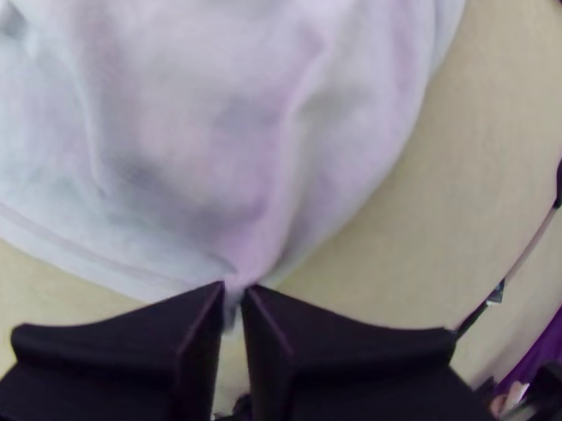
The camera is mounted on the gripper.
Let me know the depth of the shirt at 184,102. Round it. Tell me briefly.
Its depth is about 10 centimeters.
Tell me the distance between the camera and the spot at pixel 329,9. Round it. Tell me briefly.
I'd estimate 9 centimeters.
Measured from the camera, is the spot at pixel 438,234 farther than the spot at pixel 192,202?
yep
What's the depth of the spot at pixel 50,148 in this frame? Round it. Tell me briefly.
Roughly 9 centimeters.
